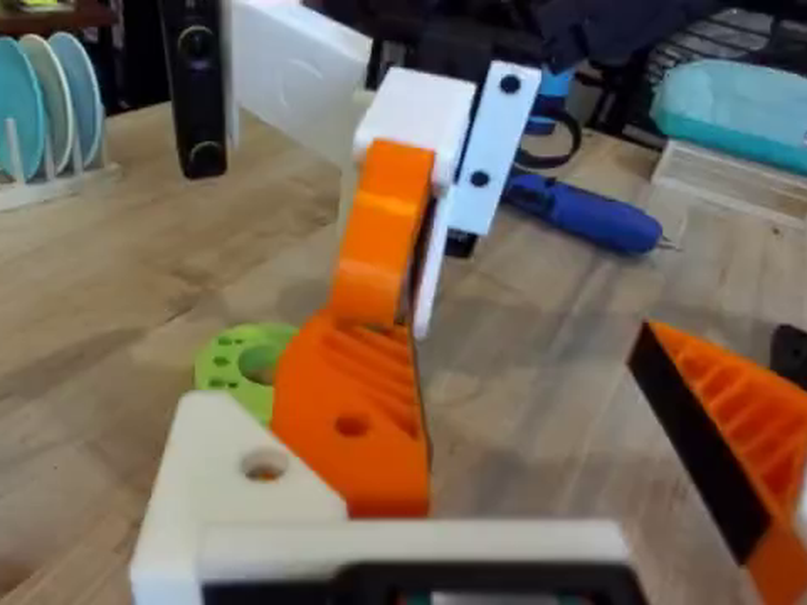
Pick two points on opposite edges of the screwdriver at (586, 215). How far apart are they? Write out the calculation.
Actual span ~ 4.5 cm
Endpoints: (579, 236), (595, 193)
Apparent span = sqrt((595 - 579)**2 + (236 - 193)**2) = 46 px
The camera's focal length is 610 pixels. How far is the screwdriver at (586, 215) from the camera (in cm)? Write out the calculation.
Depth = focal length * actual span / apparent span = 610 * 4.5 / 46 = 59.7 cm
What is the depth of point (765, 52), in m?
1.492
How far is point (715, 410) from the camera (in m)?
0.136
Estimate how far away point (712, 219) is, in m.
0.730
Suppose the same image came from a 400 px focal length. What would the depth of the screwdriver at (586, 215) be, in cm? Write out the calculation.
Depth = focal length * actual span / apparent span = 400 * 4.5 / 46 = 39.1 cm
